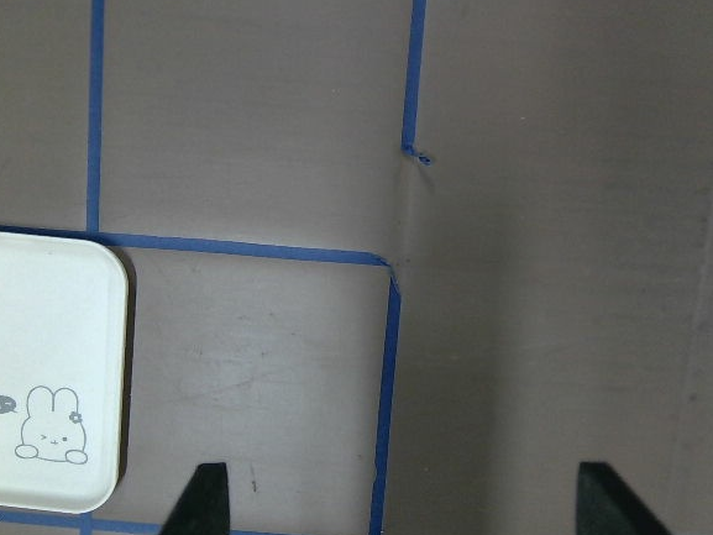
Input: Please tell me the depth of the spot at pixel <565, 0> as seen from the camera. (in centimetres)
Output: roughly 42.5 centimetres
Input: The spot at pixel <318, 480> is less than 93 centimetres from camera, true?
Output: yes
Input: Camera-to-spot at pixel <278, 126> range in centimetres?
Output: roughly 44.0 centimetres
